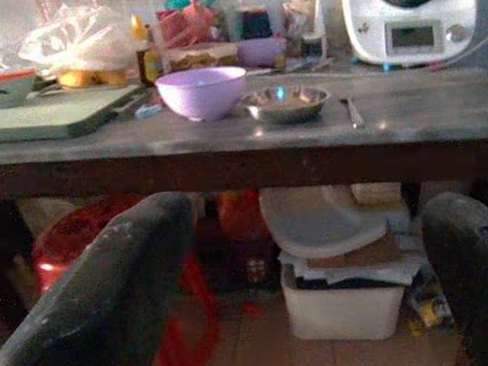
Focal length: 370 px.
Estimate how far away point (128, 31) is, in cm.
78.7
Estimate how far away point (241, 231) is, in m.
1.097
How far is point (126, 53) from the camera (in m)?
0.789
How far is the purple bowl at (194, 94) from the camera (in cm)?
55.1
